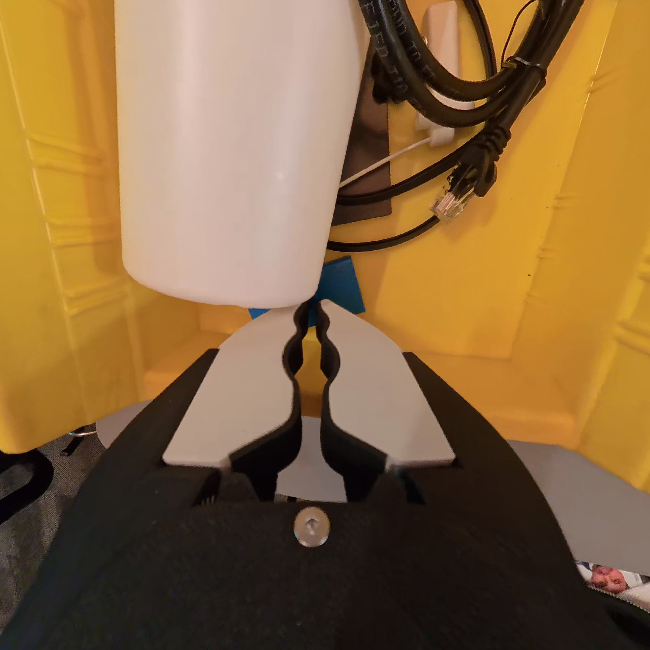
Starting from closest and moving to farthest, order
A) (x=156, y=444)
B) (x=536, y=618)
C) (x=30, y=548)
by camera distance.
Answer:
(x=536, y=618), (x=156, y=444), (x=30, y=548)

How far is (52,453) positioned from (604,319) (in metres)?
1.685

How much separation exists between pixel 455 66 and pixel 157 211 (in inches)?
5.15

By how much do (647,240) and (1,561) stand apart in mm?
2537

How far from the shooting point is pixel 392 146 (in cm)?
14.5

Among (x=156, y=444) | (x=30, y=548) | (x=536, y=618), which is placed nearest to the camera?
(x=536, y=618)

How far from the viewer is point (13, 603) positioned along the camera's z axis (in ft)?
5.281

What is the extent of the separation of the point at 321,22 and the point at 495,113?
0.268 ft

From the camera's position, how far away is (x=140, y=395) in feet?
0.475

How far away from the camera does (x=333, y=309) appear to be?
0.116 metres

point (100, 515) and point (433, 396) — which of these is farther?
point (433, 396)

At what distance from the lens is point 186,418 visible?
7.2 cm

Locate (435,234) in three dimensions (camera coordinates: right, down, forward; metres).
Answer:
(0.057, -0.047, 0.157)

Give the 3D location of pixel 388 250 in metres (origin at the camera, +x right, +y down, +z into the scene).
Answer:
(0.034, -0.040, 0.160)

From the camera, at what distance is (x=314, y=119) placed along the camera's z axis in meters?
0.082

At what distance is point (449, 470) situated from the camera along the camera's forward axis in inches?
2.50

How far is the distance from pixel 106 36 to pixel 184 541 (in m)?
0.155

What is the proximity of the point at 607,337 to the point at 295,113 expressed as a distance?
0.452 ft

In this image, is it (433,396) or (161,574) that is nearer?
(161,574)

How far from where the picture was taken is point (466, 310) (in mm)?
168

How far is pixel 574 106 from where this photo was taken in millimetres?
134

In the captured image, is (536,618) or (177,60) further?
(177,60)

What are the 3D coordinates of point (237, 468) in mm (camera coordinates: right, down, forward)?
(-19, 31, 64)
